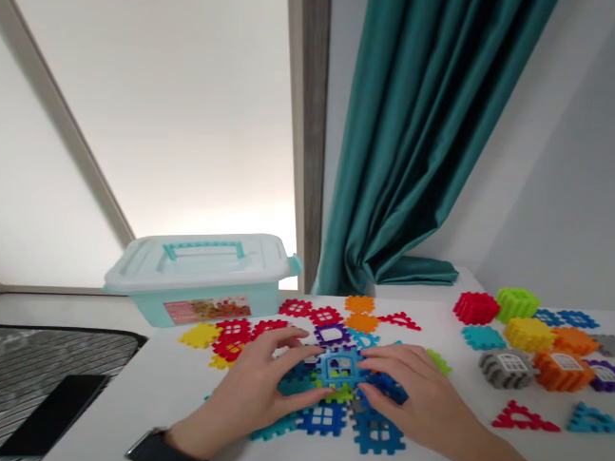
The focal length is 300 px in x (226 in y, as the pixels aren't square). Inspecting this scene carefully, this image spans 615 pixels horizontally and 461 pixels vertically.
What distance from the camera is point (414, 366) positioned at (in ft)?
0.800

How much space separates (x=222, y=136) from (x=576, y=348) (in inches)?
53.68

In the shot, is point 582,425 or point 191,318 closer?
point 582,425

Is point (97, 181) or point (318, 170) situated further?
point (97, 181)

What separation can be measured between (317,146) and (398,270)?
0.621 meters

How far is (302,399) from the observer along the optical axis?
0.267m

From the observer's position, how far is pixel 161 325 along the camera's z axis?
18.00 inches

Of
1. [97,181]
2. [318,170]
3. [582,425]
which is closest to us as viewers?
[582,425]

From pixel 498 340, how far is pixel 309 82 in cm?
91.3

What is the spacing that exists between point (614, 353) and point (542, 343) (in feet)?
0.428

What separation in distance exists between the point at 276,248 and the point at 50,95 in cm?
99.3

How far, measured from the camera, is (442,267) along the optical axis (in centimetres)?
109.2

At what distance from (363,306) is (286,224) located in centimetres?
85.2

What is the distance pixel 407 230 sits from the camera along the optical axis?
929 millimetres

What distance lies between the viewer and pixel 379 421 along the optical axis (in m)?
0.286

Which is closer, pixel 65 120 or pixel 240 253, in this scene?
pixel 240 253

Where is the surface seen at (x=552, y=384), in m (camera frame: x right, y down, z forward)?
(0.321, 0.264, 0.317)

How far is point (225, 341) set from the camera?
41.9cm

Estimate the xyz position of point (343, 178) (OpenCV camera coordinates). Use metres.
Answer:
(0.105, -0.183, 0.864)

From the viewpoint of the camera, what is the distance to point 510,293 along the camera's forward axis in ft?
1.506

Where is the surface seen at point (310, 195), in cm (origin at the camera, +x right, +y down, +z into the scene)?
(1.6, -14.8, 104.7)

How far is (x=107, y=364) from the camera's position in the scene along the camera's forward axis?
0.585m

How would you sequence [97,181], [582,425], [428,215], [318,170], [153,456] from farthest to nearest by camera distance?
1. [97,181]
2. [318,170]
3. [428,215]
4. [582,425]
5. [153,456]
